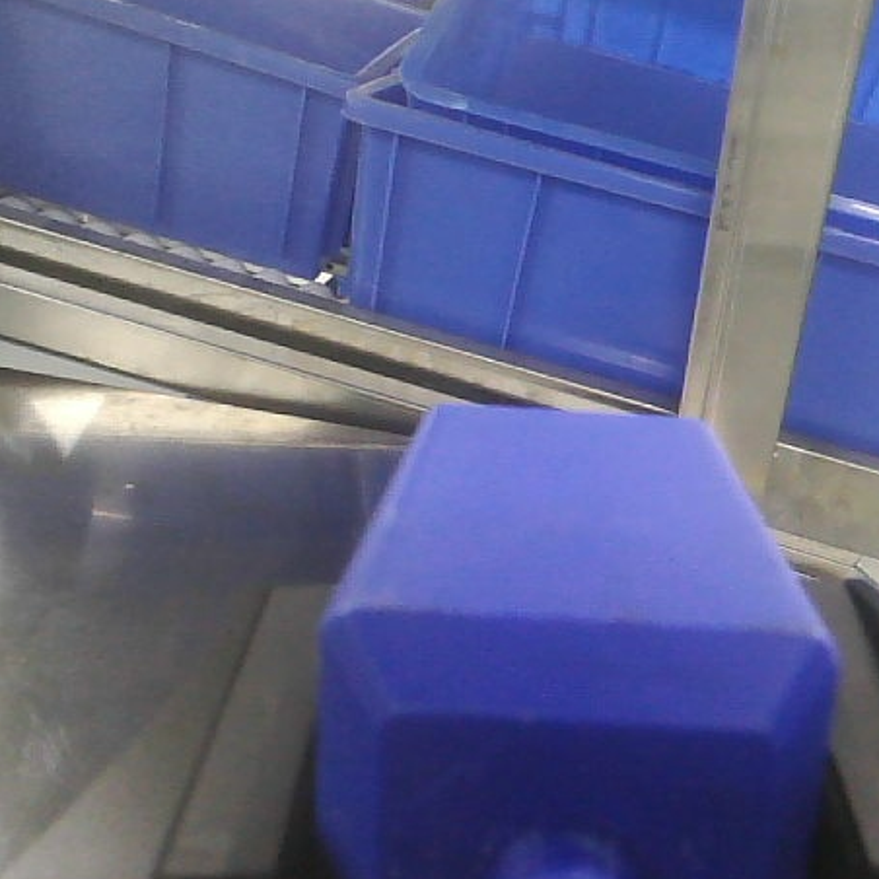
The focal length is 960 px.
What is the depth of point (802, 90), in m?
0.52
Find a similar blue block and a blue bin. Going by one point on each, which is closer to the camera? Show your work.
Similar blue block: at (578, 652), depth ~ 7.3 cm
Blue bin: at (154, 92), depth ~ 70.6 cm
Depths: 7.3 < 70.6
Answer: similar blue block
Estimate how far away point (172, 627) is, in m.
0.46
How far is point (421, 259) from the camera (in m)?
0.68
